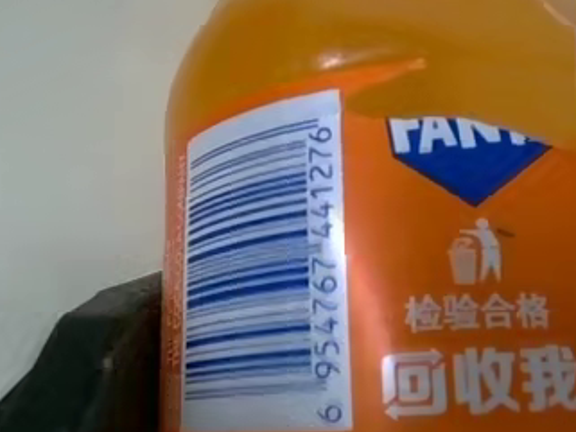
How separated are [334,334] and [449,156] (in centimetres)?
2.0

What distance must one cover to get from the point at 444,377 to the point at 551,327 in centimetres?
1.2

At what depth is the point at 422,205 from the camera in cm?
6.7

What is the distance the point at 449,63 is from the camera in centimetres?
7.2

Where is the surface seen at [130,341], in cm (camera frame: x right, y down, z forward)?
(-1.7, 1.3, 7.6)

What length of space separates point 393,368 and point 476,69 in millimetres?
32

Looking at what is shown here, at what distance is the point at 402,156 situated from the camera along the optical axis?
0.068m

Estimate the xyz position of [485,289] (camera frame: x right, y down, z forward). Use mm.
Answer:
(18, 7, 65)

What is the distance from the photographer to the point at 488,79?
0.235ft

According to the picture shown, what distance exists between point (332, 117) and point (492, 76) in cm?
1.7

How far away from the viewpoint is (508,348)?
64mm

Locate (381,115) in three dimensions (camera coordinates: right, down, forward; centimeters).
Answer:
(0.9, -1.0, 7.0)

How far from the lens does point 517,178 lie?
2.68 inches

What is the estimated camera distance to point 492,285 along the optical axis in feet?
0.213

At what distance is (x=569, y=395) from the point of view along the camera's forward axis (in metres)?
0.064

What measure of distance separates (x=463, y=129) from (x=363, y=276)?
0.018 meters

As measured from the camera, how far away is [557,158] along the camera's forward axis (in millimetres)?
70
